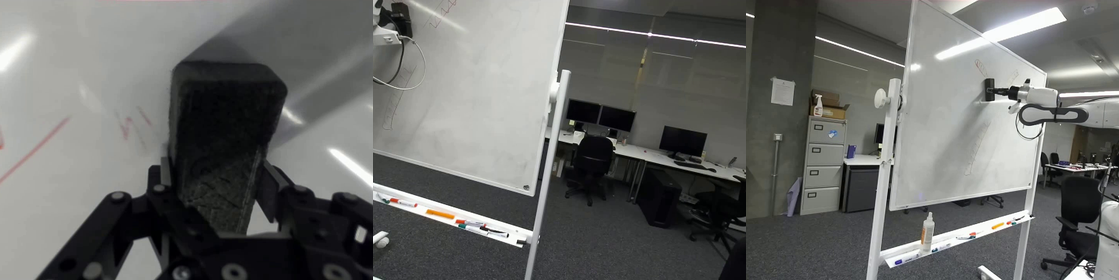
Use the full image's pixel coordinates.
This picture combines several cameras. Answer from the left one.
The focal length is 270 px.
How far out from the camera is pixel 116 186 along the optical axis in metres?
0.226

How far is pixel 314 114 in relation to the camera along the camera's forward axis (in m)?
0.220

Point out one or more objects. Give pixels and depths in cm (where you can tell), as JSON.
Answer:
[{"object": "black eraser", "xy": [225, 124], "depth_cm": 16.5}, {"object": "whiteboard", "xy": [65, 192]}]

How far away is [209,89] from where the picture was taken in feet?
0.498

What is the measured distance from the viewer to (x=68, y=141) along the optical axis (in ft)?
0.653

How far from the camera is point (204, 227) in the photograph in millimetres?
123

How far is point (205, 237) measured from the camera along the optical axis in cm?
11.6

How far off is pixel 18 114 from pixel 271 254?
0.183m

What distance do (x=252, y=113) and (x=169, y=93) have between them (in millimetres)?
63

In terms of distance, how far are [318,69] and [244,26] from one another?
0.216 feet

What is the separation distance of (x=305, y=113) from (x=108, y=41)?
0.158 meters

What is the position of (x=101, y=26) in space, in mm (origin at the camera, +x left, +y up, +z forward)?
(55, 72, 166)

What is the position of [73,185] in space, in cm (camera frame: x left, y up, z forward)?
(9.6, -3.9, 21.9)

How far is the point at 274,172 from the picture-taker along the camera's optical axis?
18.3 cm

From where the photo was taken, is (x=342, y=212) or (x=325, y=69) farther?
(x=325, y=69)

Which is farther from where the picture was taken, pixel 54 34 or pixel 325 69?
pixel 325 69

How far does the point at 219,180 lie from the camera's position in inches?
7.21
